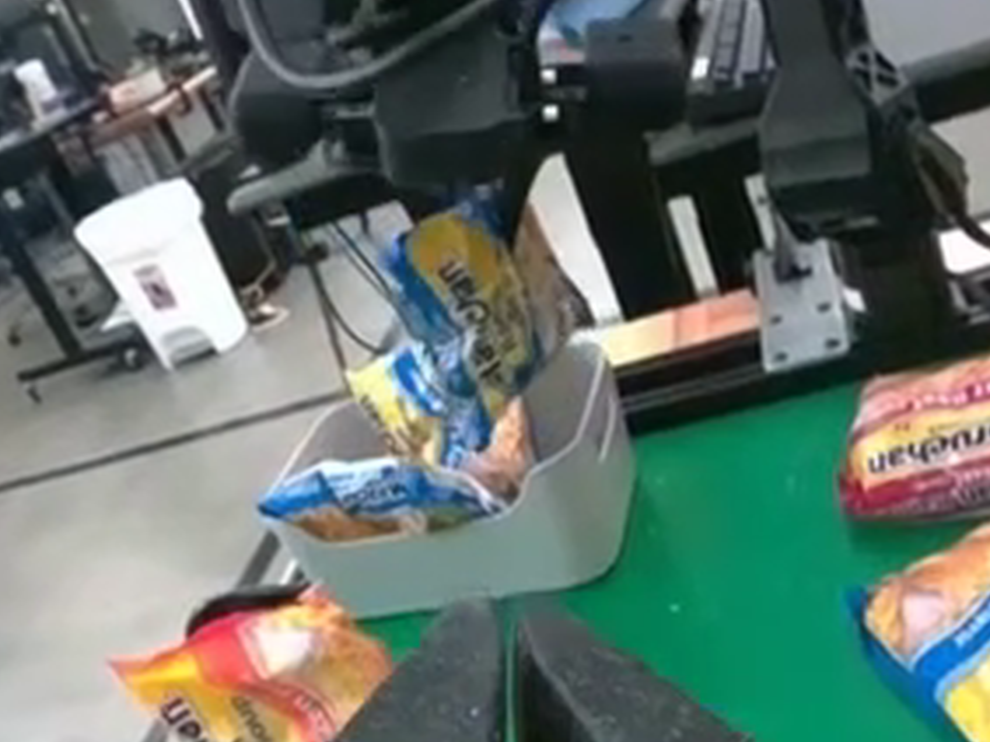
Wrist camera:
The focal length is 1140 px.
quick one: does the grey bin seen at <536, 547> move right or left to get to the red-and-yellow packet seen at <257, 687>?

Left.

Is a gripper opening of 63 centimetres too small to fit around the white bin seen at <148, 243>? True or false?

False.

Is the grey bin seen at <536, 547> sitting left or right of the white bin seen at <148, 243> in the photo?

Right.

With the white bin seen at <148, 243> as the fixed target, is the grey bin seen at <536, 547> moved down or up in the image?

Up.

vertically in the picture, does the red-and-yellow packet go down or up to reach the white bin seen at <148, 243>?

Up.

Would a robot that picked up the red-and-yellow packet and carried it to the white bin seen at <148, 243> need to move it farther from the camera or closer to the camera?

Farther.

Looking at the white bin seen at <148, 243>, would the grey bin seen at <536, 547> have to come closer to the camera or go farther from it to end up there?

Farther.

